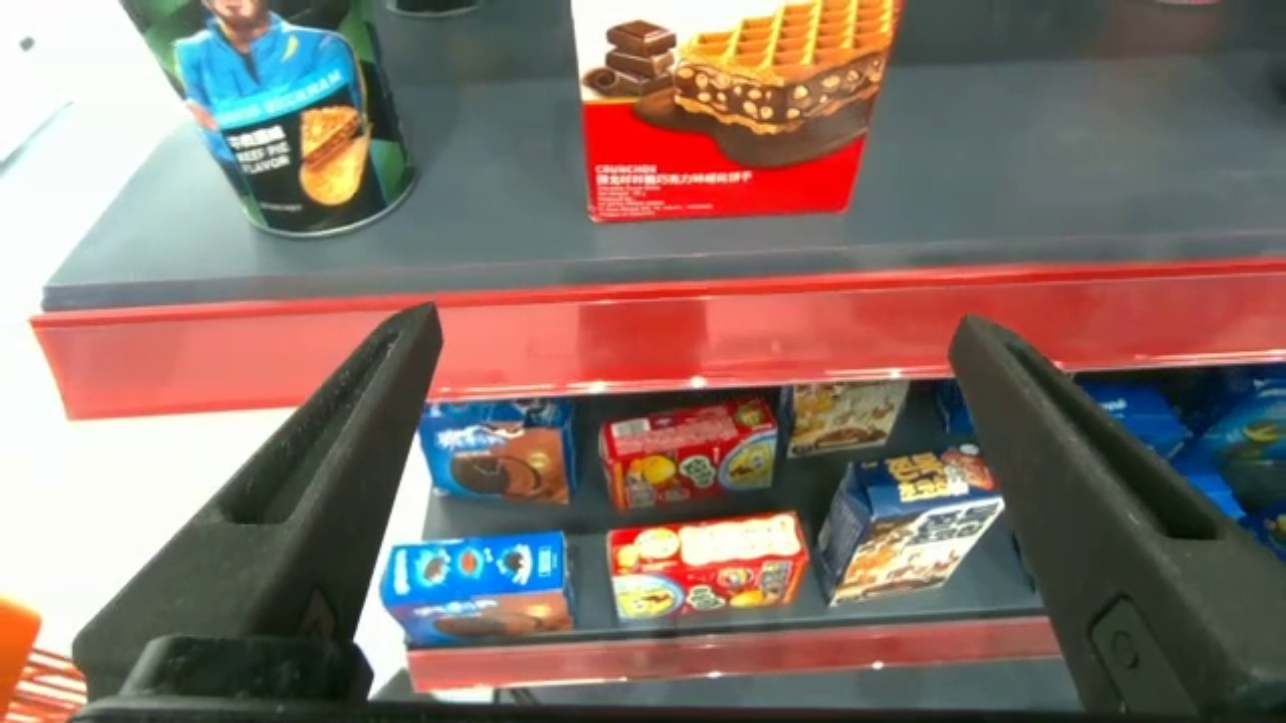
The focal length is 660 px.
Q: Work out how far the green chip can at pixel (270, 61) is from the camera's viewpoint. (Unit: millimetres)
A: The camera is 196 mm from the green chip can at pixel (270, 61).
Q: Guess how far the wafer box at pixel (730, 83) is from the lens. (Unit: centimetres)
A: Around 19.9 cm.
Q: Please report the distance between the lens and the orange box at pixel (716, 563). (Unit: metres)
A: It's about 0.470 m away.
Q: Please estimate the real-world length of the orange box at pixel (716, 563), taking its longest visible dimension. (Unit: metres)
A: It measures roughly 0.140 m.
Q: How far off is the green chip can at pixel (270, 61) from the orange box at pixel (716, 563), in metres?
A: Close to 0.394 m.
